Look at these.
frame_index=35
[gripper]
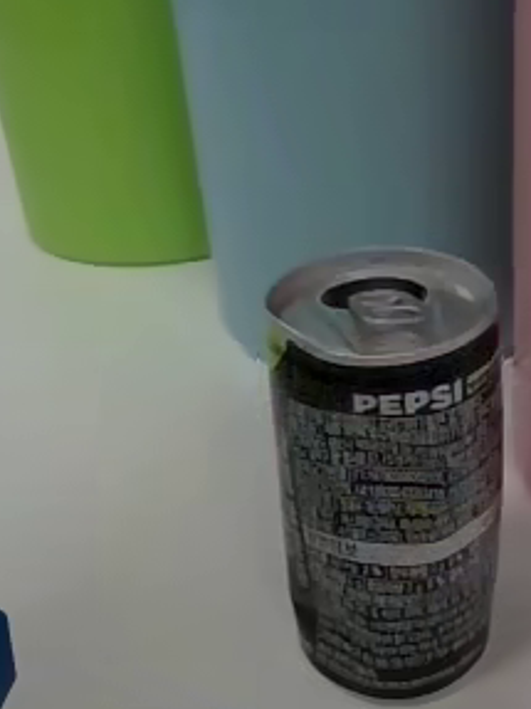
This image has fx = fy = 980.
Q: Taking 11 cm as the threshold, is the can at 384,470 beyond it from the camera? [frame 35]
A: yes
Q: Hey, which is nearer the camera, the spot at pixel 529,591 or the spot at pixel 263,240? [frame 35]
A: Should be the spot at pixel 529,591.
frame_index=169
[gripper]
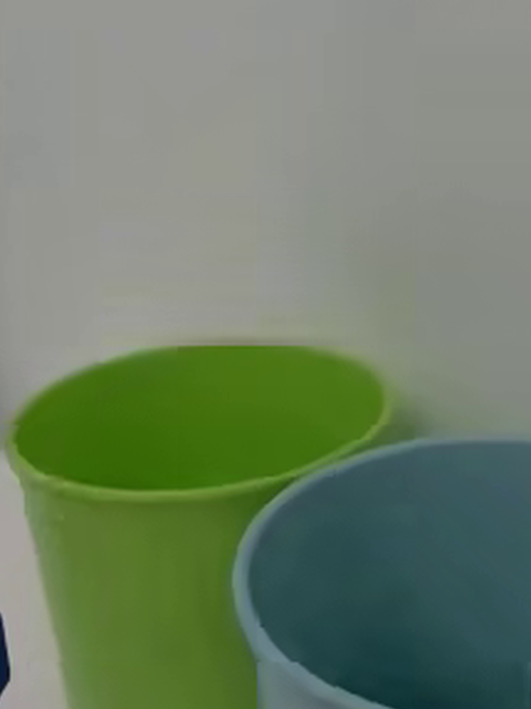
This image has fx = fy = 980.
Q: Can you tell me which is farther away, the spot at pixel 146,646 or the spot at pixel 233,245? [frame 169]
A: The spot at pixel 233,245 is deeper.
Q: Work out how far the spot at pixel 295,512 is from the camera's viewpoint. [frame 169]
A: 34.3 cm from the camera.
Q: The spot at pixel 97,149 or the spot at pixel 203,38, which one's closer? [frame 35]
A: The spot at pixel 203,38 is nearer the lens.
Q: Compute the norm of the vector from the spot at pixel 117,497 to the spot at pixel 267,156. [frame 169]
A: Just about 22.2 cm.
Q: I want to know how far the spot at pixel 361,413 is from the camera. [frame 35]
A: Roughly 20.3 cm from the viewpoint.
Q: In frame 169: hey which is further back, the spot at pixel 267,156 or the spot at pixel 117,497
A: The spot at pixel 267,156, by depth.
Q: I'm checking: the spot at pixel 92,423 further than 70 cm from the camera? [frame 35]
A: no
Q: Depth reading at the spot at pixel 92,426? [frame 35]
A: About 37.1 cm from the camera.
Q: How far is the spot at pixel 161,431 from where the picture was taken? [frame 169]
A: Roughly 50.6 cm from the viewpoint.
